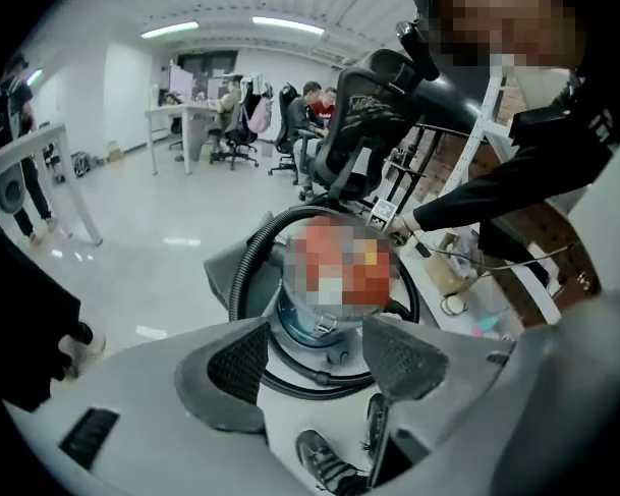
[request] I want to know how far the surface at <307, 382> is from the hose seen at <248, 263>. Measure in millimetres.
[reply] Straight line: 482 mm.
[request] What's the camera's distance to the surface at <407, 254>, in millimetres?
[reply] 866 mm from the camera.
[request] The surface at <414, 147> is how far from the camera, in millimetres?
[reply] Roughly 956 mm from the viewpoint.
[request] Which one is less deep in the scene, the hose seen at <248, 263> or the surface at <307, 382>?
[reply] The hose seen at <248, 263>, by the look of it.
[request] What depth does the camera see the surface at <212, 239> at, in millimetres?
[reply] That's 835 mm.
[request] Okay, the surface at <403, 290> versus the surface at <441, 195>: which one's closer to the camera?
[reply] The surface at <441, 195>, it seems.
